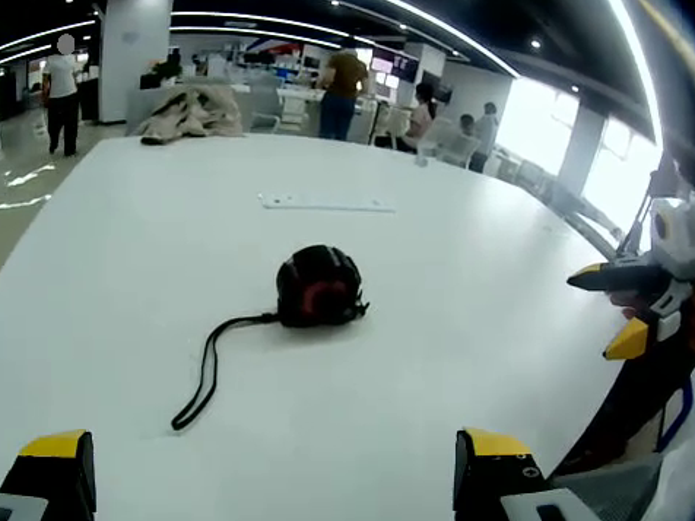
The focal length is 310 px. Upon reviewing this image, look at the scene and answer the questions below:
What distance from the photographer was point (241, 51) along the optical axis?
5344 millimetres

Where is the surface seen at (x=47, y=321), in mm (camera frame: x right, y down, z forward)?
(-327, 62, 216)

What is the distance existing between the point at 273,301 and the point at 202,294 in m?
0.09

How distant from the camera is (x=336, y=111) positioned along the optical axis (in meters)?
2.84

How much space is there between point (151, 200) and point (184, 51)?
678.3 centimetres

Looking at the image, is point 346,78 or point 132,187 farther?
point 346,78

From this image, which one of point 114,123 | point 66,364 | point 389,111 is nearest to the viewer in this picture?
point 66,364

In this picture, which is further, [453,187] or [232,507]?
[453,187]

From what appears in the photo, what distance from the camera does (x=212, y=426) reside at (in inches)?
8.27

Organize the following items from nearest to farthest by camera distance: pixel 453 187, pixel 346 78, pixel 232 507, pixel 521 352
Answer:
pixel 232 507
pixel 521 352
pixel 453 187
pixel 346 78

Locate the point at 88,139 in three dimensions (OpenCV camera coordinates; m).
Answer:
(-3.644, -1.932, 3.099)

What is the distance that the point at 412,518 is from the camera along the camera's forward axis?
0.616 feet

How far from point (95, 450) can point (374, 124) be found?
4.05 m

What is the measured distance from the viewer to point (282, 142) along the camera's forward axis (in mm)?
985

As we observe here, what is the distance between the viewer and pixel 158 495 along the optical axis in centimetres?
14.5

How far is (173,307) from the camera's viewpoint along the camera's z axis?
30.0cm

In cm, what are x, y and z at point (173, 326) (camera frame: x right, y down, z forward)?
(-18.0, 6.7, 28.0)

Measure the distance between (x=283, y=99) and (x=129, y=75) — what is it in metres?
3.26

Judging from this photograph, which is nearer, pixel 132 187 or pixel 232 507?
pixel 232 507

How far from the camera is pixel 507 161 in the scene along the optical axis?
4.76 metres

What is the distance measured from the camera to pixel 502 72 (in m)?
5.24

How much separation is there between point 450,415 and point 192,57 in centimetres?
724.0

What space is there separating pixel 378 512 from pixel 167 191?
0.60m
